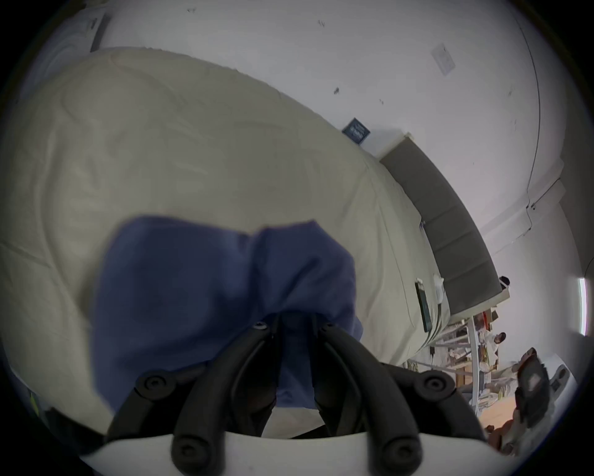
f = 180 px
The camera is separated from point (284,101) by 0.589 m.
In the real scene, point (179,222) and point (336,237) are separated by 0.237 m, point to point.
Of point (336,237) and point (414,118), the more remote from the camera is point (414,118).
The camera sees point (179,222) at a depth of 0.143 m.
Point (363,315) lies at a distance from point (414,118) of about 1.400 m.
Point (144,203) and point (185,112) sit about 0.209 m from each other.
The distance from the camera to point (363,315) comes out to 0.254 m.
